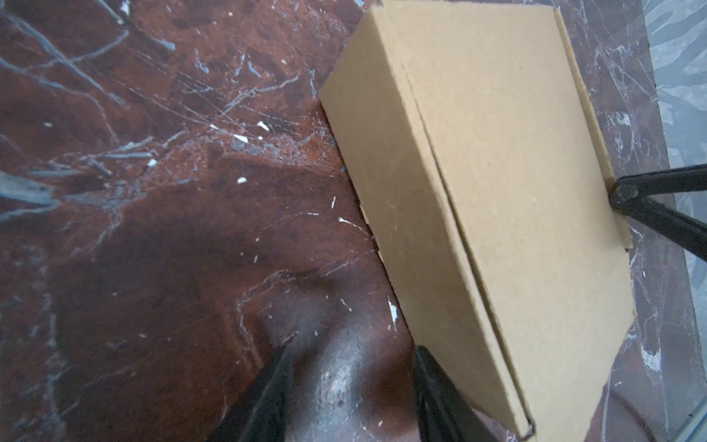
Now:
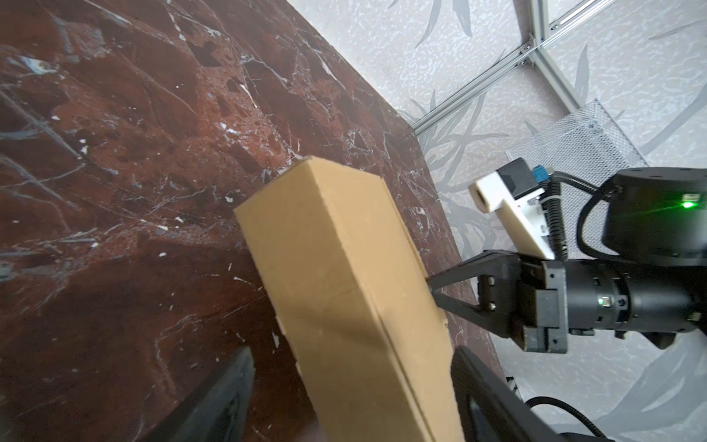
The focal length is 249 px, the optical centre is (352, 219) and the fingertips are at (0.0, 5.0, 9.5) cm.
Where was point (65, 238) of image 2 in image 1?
[113, 151]
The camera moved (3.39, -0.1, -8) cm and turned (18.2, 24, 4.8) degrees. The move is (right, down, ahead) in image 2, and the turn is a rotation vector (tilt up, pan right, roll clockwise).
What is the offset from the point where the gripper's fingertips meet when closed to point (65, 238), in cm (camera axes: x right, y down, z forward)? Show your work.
Match in image 1: (113, 151)
Lens distortion: small
Corrected for the turn = (113, 151) rotated by (-18.2, -24, -4.8) degrees = (-240, 253)
Shift in x = -240 - 65 = -305 px
Pixels from centre = -240 - 352 = -592 px
Depth = (focal length × move right - pixels from centre × move ahead) / shift = (249 × 3.39 - (-592) × (-8)) / (-305) = (844.11 - 4736) / (-305) = -3891.89 / (-305) = 12.8 cm
Right of the camera = (x - centre x) × depth / focal length = (65 - 352) × 12.8 / 249 = -14.8 cm
Down from the camera = (y - centre y) × depth / focal length = (238 - 219) × 12.8 / 249 = 1.0 cm
From the fingertips = (right, down, depth) - fingertips = (-14.8, 1.0, 12.8) - (0.0, 5.0, 9.5) = (-14.8, -4.0, 3.3) cm
Between the fingers? no
